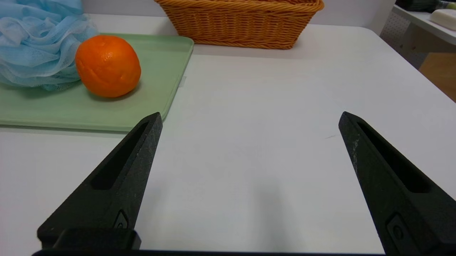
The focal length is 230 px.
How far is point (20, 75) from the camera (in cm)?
25.7
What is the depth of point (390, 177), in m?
0.077
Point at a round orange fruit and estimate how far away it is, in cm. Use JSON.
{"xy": [108, 65], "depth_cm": 26.6}
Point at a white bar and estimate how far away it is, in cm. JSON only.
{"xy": [443, 18], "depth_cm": 58.1}
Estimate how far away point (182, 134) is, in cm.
26.9
